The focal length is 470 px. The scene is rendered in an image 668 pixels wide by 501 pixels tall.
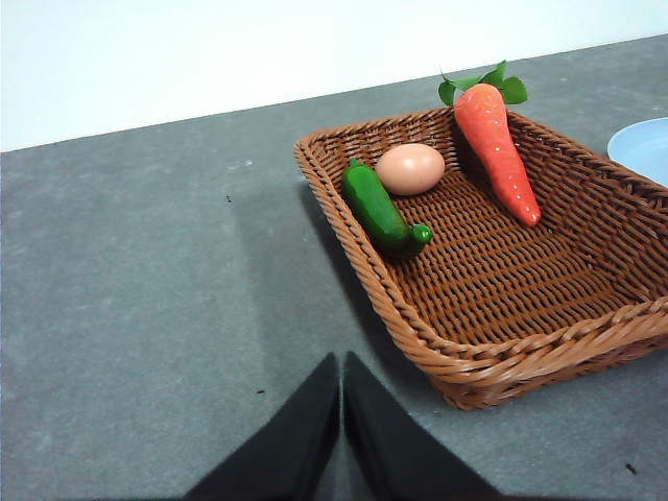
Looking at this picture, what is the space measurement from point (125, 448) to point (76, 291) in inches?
6.47

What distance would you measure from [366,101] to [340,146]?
11.40 inches

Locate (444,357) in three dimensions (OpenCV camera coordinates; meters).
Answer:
(0.041, 0.043, 0.192)

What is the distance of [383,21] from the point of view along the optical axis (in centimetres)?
70.5

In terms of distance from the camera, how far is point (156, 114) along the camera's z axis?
683 mm

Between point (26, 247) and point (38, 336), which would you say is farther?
point (26, 247)

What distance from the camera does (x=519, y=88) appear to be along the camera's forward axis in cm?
44.0

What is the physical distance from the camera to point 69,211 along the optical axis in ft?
1.575

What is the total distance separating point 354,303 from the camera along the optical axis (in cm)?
32.3

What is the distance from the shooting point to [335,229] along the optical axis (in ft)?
0.943

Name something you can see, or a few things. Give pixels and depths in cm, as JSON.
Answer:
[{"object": "pinkish egg", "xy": [409, 169], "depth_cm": 39.0}, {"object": "green pepper", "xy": [381, 208], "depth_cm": 35.0}, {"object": "carrot", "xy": [500, 145], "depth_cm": 37.8}, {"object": "brown wicker basket", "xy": [522, 314], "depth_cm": 28.4}]

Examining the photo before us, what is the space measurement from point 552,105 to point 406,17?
10.32 inches

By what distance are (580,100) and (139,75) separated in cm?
58.5

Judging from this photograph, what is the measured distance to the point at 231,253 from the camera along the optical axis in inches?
15.35

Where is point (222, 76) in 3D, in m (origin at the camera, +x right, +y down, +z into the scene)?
(-0.170, -0.250, 0.682)

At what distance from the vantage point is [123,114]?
0.671m

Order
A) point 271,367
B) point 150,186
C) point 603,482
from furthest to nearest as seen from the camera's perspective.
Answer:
point 150,186
point 271,367
point 603,482

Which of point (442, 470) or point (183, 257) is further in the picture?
point (183, 257)
